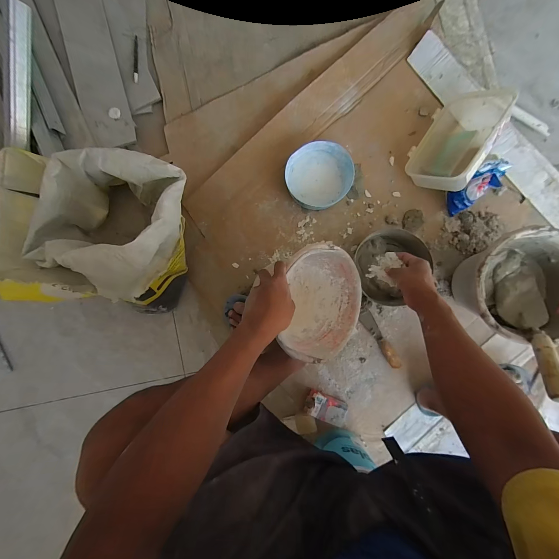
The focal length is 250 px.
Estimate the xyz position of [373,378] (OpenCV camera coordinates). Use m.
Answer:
(0.249, 0.261, 0.661)

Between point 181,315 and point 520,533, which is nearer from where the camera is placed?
point 520,533

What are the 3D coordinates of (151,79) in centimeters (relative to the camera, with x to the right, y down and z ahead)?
(-36.0, -56.3, 70.1)

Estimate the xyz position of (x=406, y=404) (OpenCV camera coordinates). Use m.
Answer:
(0.333, 0.327, 0.653)

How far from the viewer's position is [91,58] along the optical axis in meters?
0.685

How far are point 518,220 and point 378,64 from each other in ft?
1.838

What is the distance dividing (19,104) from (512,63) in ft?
4.223

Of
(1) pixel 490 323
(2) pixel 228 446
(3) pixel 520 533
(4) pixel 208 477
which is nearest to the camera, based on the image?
(3) pixel 520 533

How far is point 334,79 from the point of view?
65.8 centimetres

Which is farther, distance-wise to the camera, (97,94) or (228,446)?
(97,94)

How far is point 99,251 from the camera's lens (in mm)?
363

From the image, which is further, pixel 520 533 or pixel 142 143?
pixel 142 143

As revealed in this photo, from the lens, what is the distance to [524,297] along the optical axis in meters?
0.554

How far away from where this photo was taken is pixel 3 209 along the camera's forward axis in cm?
49.3

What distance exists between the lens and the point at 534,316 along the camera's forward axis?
531mm

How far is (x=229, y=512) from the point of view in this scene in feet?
0.956

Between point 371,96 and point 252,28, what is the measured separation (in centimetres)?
37.3

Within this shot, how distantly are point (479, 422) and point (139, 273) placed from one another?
0.536 metres

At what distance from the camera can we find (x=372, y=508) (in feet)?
1.099

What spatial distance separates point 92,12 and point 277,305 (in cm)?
100.1

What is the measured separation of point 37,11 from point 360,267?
114.8cm

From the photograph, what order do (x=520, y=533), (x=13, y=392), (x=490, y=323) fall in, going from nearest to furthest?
(x=520, y=533) < (x=490, y=323) < (x=13, y=392)

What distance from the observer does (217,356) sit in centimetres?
30.7
